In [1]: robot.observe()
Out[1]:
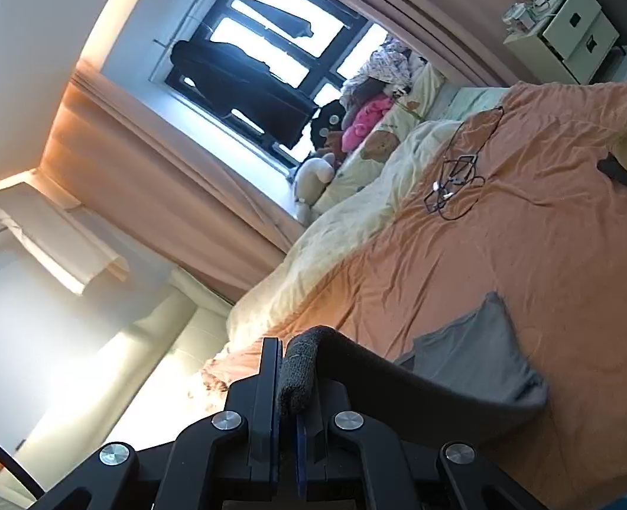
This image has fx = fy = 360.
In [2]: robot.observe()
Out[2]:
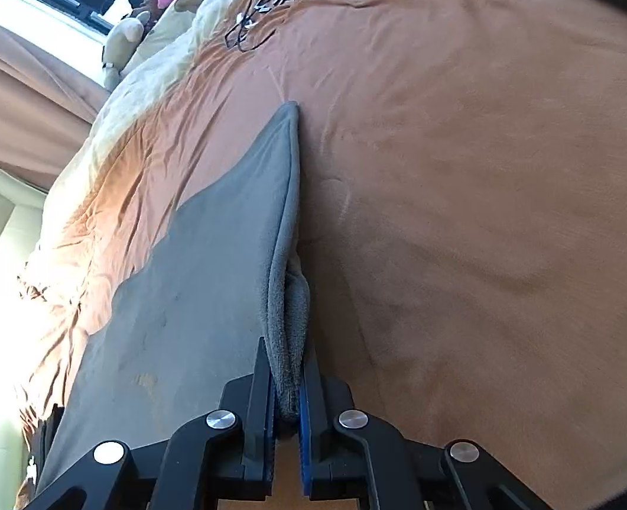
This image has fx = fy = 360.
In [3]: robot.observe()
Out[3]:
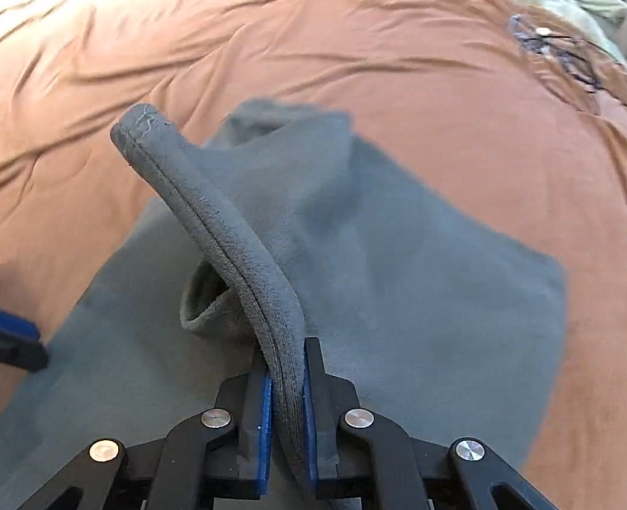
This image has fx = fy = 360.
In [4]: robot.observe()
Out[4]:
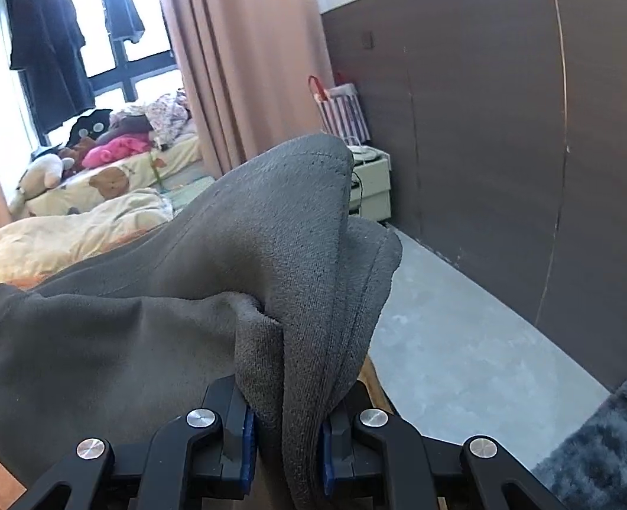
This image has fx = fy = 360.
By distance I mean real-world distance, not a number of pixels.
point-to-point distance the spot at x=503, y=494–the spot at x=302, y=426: 5 cm
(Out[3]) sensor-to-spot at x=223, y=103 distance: 33 cm
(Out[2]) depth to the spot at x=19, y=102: 134 cm
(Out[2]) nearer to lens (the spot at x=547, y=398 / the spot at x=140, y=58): The spot at x=547, y=398
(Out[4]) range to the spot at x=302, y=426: 8 cm
